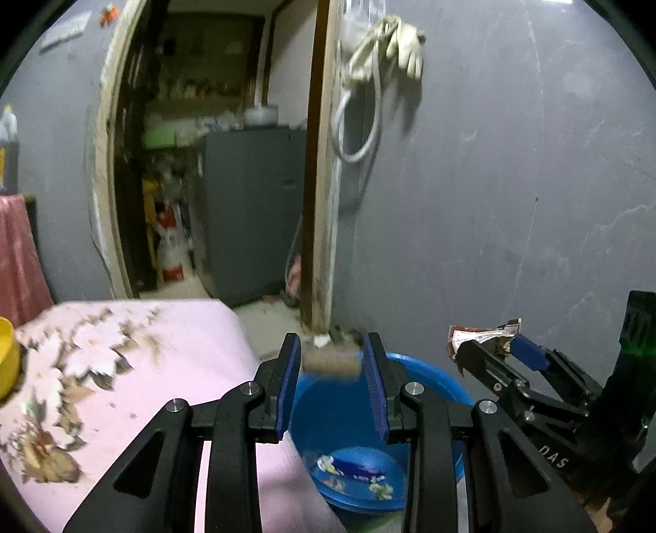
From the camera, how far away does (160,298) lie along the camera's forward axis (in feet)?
3.97

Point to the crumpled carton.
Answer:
[484, 332]

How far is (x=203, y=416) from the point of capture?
0.07m

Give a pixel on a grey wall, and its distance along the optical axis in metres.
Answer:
[513, 205], 0.450 metres

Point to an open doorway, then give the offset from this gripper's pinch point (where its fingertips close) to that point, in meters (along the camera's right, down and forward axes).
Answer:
(230, 185), offset (-0.409, -0.411, 0.806)

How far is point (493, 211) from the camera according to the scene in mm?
497

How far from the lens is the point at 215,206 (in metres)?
0.93

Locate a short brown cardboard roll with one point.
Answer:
(333,365)

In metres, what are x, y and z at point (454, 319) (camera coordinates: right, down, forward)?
(0.358, 0.123, 0.649)

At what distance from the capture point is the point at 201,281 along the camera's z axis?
139.7 cm

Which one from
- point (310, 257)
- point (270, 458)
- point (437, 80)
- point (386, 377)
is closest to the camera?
point (386, 377)

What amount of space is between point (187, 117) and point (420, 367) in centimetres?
202.9

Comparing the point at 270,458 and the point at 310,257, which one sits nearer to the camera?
the point at 270,458

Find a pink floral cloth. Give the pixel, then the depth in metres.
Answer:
(123, 369), 0.185 metres

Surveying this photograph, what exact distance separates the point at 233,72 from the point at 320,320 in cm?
188.1

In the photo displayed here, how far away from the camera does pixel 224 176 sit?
0.91 meters

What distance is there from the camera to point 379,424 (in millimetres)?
70

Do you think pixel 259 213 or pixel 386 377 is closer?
pixel 386 377

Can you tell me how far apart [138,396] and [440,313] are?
0.73m

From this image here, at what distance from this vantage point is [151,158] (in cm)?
121.0

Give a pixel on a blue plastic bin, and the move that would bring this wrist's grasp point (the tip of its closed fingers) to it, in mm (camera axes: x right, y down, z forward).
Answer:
(435, 377), offset (166, 124, 217)

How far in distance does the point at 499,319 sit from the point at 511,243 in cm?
19.5

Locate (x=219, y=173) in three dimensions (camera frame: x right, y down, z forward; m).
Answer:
(-0.441, -0.414, 0.889)
